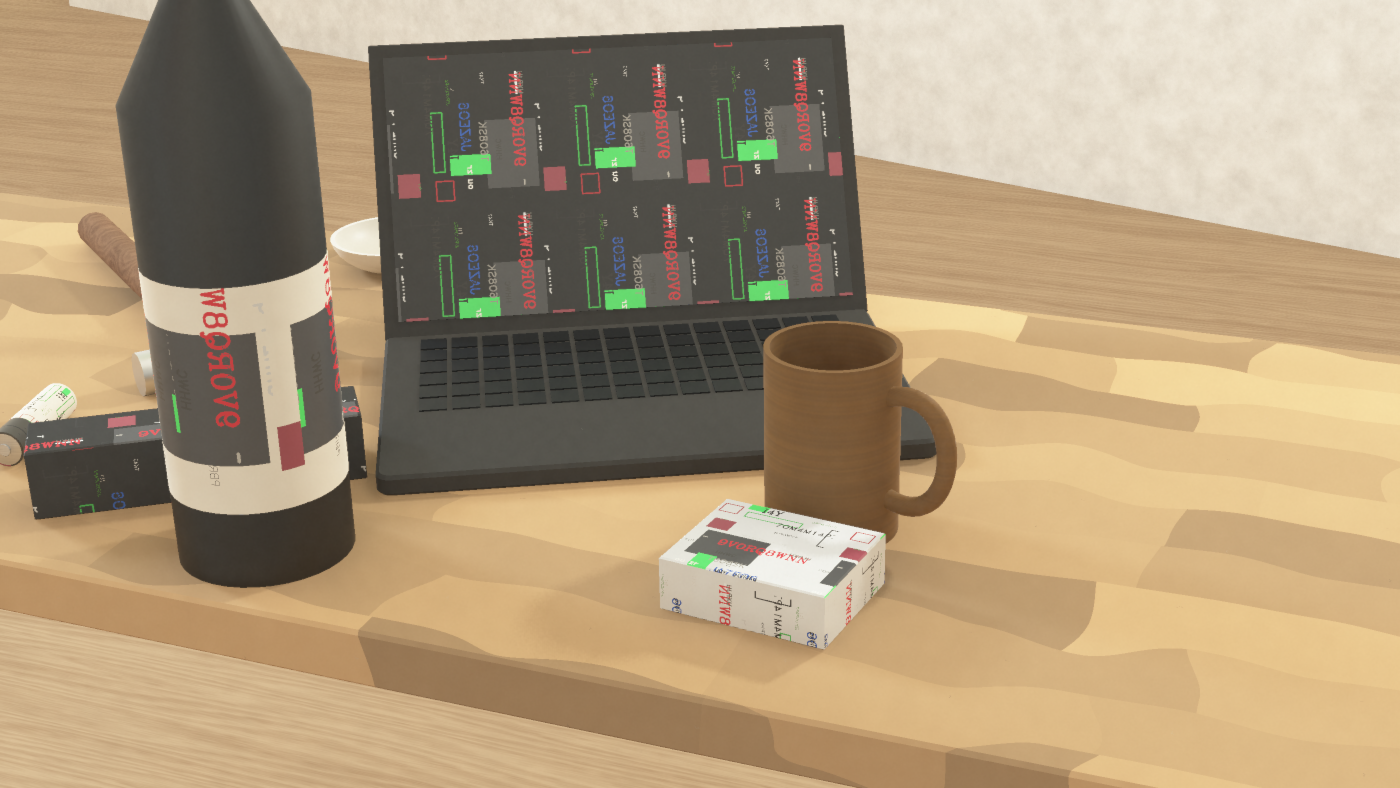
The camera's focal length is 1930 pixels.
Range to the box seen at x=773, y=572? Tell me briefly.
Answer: 88.5 cm from the camera.
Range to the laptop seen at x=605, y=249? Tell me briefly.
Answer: 122.7 cm from the camera.
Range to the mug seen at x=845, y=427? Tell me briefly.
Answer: 93.1 cm from the camera.
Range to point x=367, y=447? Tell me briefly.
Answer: 108.7 cm from the camera.
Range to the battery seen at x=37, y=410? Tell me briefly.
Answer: 109.3 cm from the camera.
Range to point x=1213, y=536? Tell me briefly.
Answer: 97.0 cm from the camera.
